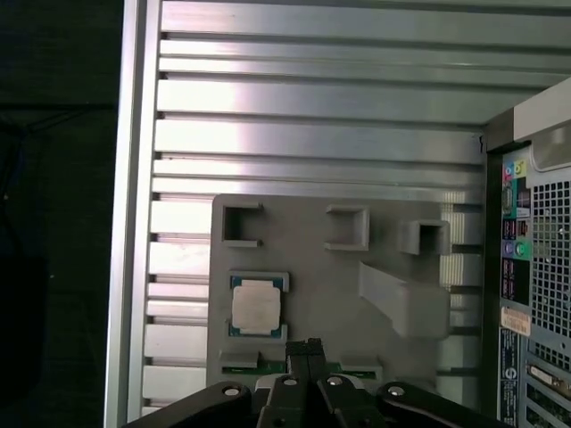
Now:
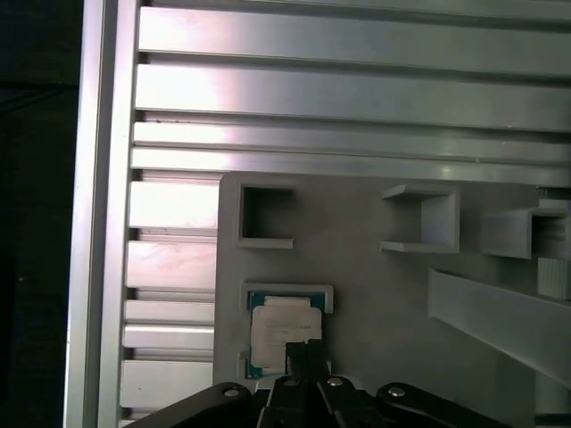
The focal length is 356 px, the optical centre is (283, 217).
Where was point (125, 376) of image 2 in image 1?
[148, 335]
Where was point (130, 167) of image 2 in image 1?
[151, 191]
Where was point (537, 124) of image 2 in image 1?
[442, 157]
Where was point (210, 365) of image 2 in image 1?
[205, 328]
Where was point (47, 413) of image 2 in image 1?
[75, 396]
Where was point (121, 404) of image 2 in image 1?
[145, 354]
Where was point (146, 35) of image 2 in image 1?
[162, 99]
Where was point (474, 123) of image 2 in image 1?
[394, 157]
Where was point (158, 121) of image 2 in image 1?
[170, 158]
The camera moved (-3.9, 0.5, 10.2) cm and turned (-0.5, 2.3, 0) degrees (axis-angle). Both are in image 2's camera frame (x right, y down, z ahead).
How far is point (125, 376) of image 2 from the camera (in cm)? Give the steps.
Same point in image 1: (148, 335)
Lens distortion: small
With the camera's turn undone = (148, 335) rotated by (0.5, -2.3, 0) degrees = (132, 333)
Disparity in y = 333 - 376 = -43 px
Pixels from centre = 333 - 217 = 116 px
Depth = (focal length * move down - pixels from centre * move ahead) / disparity = (356 * 0.5 - 116 * 10.2) / (-43) = (178 - 1183.2) / (-43) = -1005.2 / (-43) = 23.4 cm
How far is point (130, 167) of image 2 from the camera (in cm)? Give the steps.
Same point in image 1: (151, 191)
Lens distortion: small
With the camera's turn undone = (151, 191) rotated by (0.5, -2.3, 0) degrees = (134, 187)
Disparity in y = 187 - 167 = 20 px
Pixels from centre = 187 - 217 = -30 px
Depth = (focal length * move down - pixels from centre * move ahead) / disparity = (356 * 0.5 - (-30) * 10.2) / 20 = (178 - (-306)) / 20 = 484 / 20 = 24.2 cm
